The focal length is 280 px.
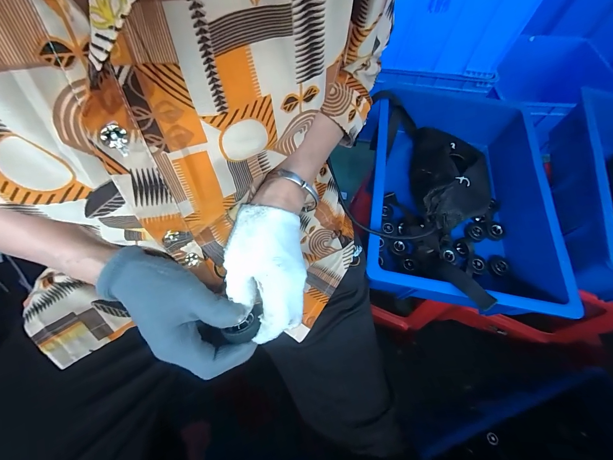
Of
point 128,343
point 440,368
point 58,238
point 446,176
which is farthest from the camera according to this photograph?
point 440,368

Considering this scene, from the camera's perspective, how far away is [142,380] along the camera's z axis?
28.2cm

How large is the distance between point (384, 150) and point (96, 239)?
0.459 metres

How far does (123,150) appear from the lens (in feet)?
0.504

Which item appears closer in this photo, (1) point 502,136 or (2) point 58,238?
(2) point 58,238

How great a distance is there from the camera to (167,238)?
20.6 centimetres

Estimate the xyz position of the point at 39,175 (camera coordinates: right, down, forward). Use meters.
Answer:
(-0.147, -0.030, 0.151)

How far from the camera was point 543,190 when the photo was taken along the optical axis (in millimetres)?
481

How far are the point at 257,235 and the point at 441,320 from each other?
0.866 meters

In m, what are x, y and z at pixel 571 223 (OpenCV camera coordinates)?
(0.468, -0.012, 0.486)

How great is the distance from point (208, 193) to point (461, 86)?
116.0 centimetres

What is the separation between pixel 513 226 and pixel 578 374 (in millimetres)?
505

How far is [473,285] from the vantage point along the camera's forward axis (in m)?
0.389

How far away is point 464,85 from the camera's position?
1.011m

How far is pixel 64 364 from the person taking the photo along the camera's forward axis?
0.761 ft

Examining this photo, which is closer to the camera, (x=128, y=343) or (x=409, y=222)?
(x=128, y=343)

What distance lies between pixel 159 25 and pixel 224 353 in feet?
0.744

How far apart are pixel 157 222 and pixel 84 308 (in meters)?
0.167

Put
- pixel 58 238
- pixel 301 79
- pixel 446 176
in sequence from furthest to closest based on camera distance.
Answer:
pixel 446 176 > pixel 58 238 > pixel 301 79

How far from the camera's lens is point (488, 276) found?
1.728 feet

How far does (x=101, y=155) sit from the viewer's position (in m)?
0.148

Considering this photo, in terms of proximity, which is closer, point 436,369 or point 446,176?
point 446,176

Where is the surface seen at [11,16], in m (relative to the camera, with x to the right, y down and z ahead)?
(-0.121, -0.087, 0.113)
